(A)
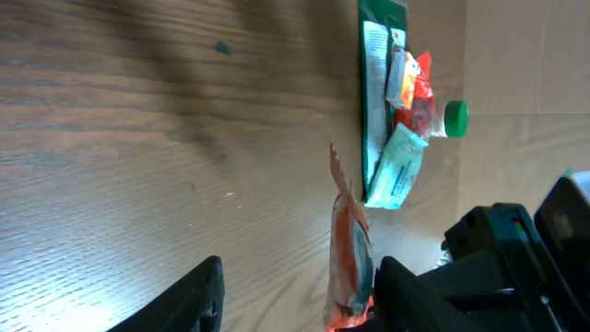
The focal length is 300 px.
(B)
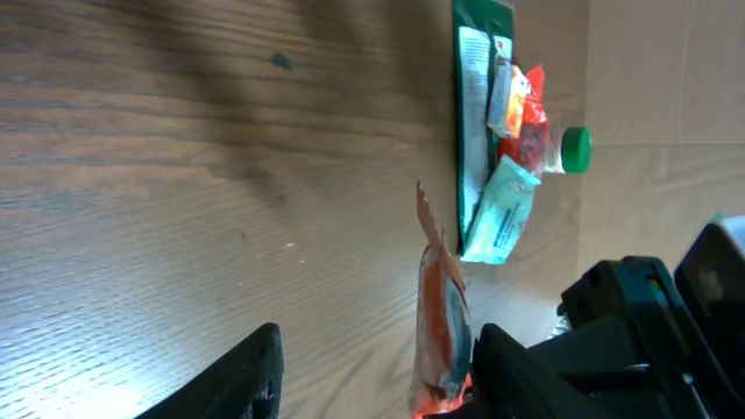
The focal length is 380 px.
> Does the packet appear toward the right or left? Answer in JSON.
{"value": "right"}
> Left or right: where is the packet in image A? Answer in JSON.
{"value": "right"}
